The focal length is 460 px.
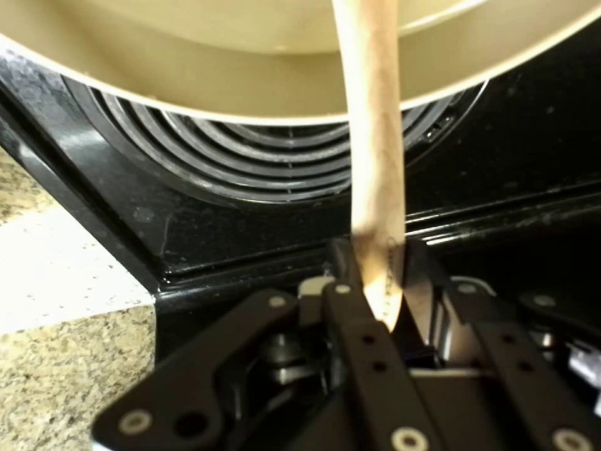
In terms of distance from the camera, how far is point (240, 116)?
0.571ft

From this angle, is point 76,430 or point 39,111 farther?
point 76,430

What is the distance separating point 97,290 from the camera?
1.577 ft

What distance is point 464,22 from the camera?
0.184 meters

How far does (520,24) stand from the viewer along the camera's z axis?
0.173 m

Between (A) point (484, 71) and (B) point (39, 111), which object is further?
(B) point (39, 111)

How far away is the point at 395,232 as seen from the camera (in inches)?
6.35

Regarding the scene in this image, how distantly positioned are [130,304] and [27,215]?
16.7cm

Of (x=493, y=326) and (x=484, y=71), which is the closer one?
(x=493, y=326)

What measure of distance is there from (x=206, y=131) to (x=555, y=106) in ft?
0.682

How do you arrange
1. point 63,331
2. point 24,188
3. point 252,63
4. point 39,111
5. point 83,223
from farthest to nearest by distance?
1. point 63,331
2. point 24,188
3. point 83,223
4. point 39,111
5. point 252,63

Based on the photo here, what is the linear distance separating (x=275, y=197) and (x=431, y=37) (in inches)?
5.56

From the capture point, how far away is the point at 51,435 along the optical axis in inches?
17.53

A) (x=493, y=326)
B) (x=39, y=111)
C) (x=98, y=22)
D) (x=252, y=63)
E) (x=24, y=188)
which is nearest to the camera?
(x=493, y=326)

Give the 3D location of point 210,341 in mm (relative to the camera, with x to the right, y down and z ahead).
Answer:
(-20, 26, 104)

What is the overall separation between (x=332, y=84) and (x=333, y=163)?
0.306 feet

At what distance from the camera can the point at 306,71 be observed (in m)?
0.190

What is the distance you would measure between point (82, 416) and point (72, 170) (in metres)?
0.293

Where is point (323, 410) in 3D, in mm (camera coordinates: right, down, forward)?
(4, 35, 87)

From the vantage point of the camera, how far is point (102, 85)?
156 millimetres

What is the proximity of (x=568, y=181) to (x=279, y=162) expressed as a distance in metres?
0.215

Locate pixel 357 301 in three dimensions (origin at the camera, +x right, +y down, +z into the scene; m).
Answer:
(0.015, 0.020, 0.120)

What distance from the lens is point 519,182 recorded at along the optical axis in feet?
1.082
